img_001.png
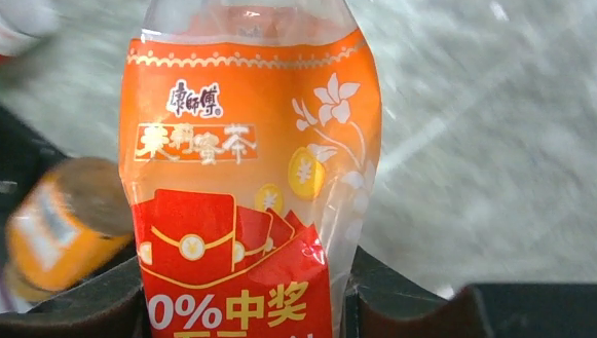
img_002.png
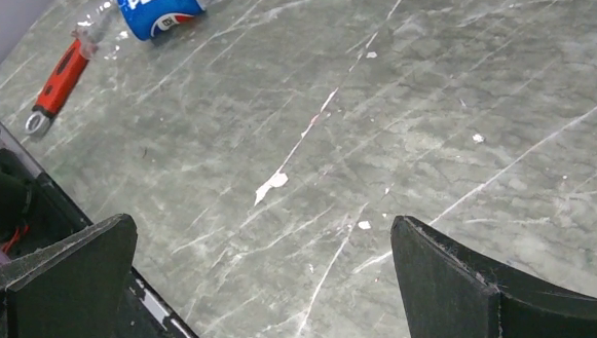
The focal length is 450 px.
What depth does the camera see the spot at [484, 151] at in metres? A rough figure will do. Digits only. 0.29
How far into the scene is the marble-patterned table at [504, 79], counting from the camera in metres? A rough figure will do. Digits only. 0.31
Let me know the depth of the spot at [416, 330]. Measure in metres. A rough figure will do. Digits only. 0.12
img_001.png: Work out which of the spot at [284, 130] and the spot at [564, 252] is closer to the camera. spot at [284, 130]
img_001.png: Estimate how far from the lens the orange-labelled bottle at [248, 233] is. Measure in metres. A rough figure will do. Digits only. 0.08
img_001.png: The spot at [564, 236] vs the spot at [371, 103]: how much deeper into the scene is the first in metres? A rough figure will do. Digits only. 0.13
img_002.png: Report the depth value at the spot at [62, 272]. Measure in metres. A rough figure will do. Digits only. 0.10
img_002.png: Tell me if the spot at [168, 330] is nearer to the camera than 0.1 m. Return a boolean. False
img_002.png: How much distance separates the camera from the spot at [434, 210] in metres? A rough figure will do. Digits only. 0.29
